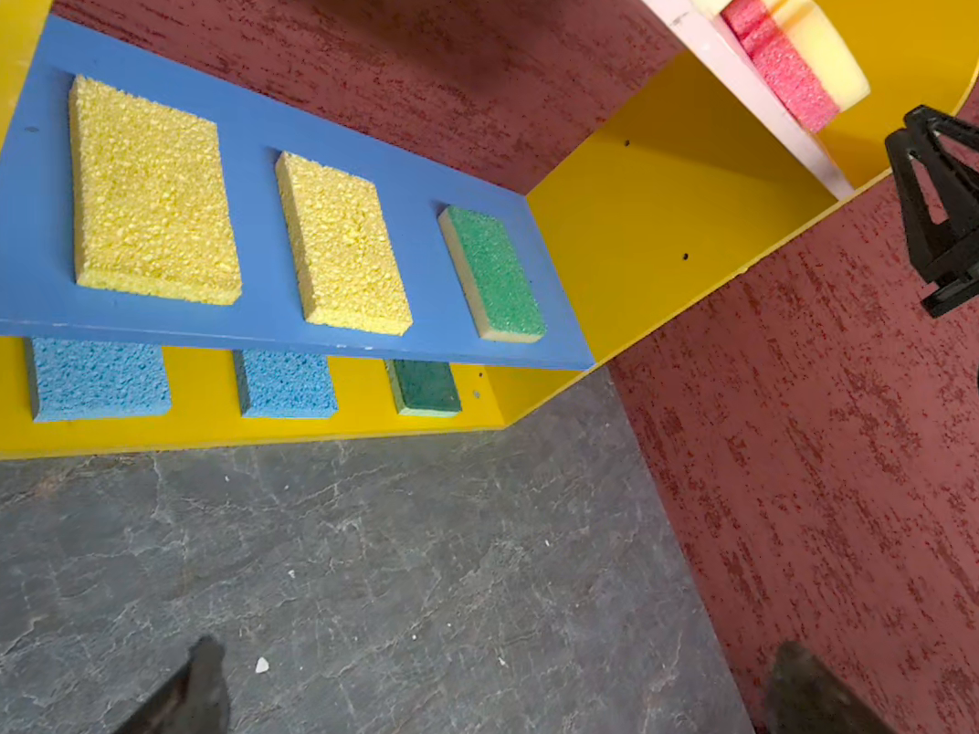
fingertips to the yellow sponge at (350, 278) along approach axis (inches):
12
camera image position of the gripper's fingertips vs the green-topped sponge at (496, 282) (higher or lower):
lower
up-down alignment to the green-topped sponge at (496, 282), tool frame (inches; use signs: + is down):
4
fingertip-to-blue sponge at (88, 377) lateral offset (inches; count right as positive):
-10
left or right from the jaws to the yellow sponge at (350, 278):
left
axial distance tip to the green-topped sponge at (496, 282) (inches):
17
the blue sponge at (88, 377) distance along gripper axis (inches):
11
